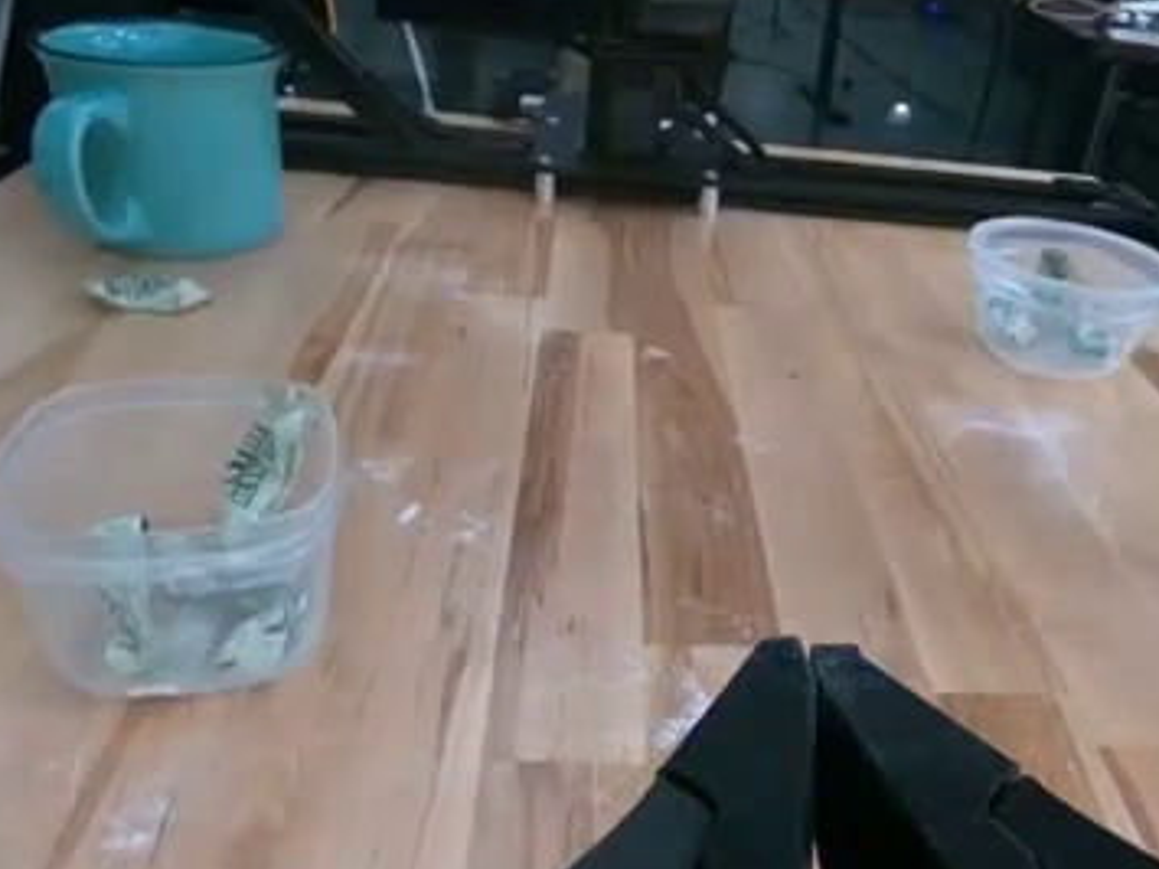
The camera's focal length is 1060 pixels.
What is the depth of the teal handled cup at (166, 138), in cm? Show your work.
True size ≈ 10.9 cm
Edge pixels: (34, 138), (275, 138)
Apparent size = 275 − 34 = 241 px
Depth = focal length × true size ÷ apparent size = 1060 × 10.9 ÷ 241 = 47.9 cm
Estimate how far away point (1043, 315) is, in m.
0.523
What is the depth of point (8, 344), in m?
0.441
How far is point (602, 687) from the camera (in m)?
0.307
